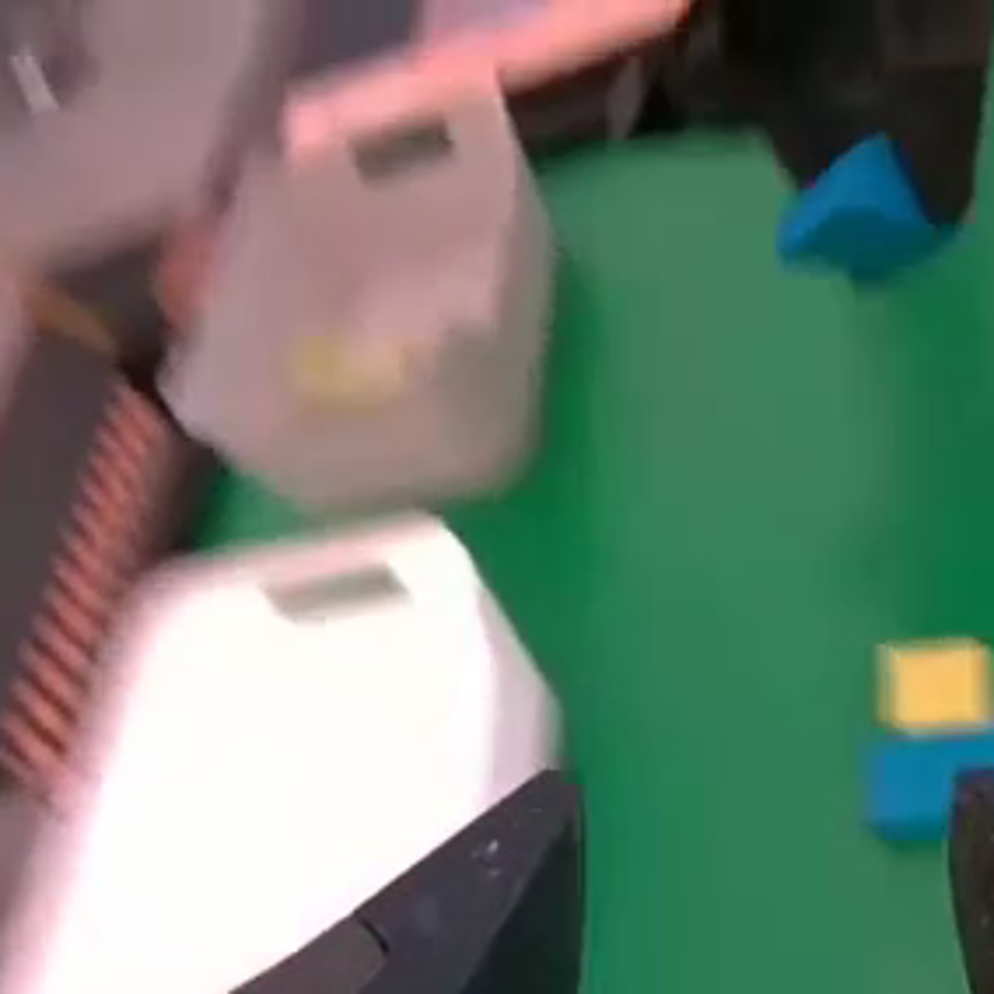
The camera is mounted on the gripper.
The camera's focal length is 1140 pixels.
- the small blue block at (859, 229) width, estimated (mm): 33
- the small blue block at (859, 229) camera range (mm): 267
